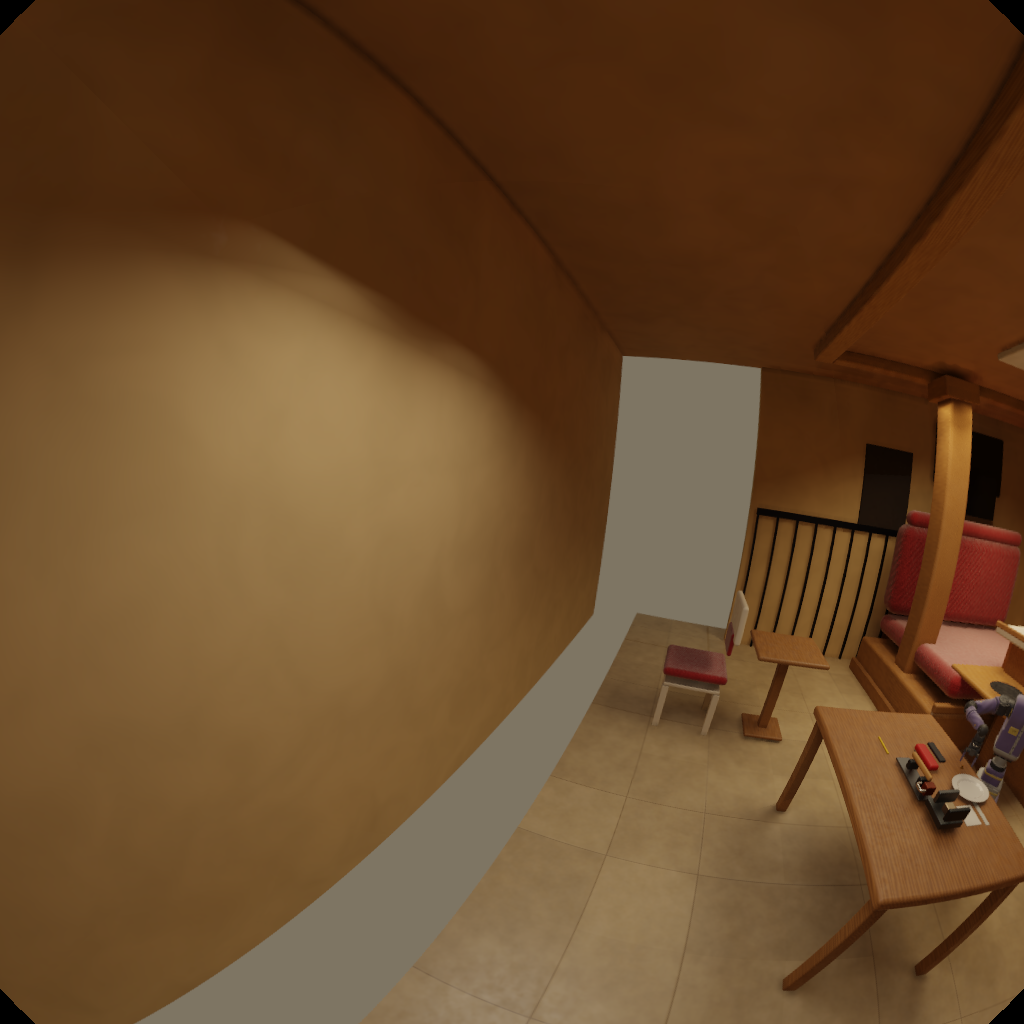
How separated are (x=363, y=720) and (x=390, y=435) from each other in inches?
42.94

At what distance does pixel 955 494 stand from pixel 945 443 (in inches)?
18.61

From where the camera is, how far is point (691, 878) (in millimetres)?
1397

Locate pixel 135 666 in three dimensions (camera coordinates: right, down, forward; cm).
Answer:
(-86.0, 35.3, 64.4)

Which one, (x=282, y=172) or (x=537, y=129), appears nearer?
(x=282, y=172)

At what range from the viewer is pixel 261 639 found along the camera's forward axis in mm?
1002

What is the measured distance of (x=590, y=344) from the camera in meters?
3.494

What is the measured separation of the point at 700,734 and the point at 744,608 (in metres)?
1.066

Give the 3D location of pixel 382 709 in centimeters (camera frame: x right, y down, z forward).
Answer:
(-53.1, 81.0, 154.5)

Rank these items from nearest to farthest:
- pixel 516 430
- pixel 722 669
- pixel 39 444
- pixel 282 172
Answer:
pixel 39 444 → pixel 282 172 → pixel 516 430 → pixel 722 669

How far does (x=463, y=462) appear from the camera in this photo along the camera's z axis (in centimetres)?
188.4

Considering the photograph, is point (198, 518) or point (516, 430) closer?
point (198, 518)

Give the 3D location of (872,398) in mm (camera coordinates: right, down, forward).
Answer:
(4205, -1324, 3527)

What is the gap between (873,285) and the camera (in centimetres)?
161.4

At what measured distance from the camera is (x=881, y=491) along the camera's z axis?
3.564 m

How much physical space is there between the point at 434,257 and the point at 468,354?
473mm

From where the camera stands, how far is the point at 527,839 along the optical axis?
5.669 feet

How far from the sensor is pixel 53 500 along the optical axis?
46.3 centimetres

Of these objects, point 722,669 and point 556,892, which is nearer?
point 556,892

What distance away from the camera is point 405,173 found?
3.781ft

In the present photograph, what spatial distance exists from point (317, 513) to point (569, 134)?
5.812ft

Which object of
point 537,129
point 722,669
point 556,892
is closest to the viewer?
point 537,129

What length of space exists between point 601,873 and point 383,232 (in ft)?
9.378
